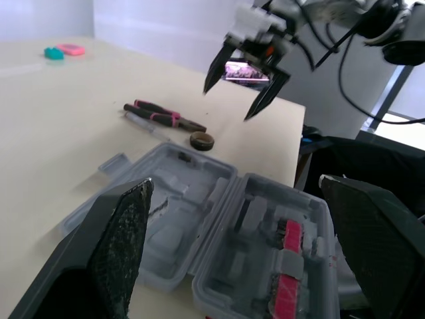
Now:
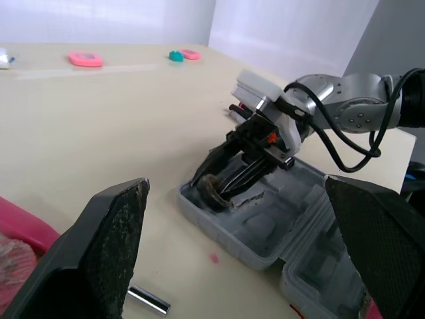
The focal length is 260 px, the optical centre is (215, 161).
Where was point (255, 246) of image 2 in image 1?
[163, 264]
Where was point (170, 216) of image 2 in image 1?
hidden
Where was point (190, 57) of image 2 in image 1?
[72, 53]
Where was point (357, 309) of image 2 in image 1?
[268, 298]
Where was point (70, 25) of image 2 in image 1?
out of view
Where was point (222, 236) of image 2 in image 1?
hidden
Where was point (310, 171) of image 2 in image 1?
[213, 163]
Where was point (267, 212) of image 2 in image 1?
[173, 222]
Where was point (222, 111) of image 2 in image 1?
[117, 114]
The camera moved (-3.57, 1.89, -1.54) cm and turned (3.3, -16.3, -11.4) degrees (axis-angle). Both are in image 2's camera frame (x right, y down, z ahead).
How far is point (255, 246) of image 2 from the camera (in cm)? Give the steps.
Match in image 1: (163, 264)
Lens distortion: small
Corrected for the turn = (163, 264) rotated by (-3.3, 16.3, 11.4) degrees = (216, 274)
Shift in x = 216 - 255 = -39 px
Pixels from centre = 216 - 215 = 1 px
Depth = (focal length * move right - pixels from centre * move ahead) / shift = (260 * (-3.57) - 1 * (-1.54)) / (-39) = (-928.2 - (-1.54)) / (-39) = -926.66 / (-39) = 23.8 cm
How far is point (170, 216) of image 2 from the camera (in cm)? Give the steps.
Match in image 1: hidden, so can't triangulate
Estimated depth ~ 24.5 cm
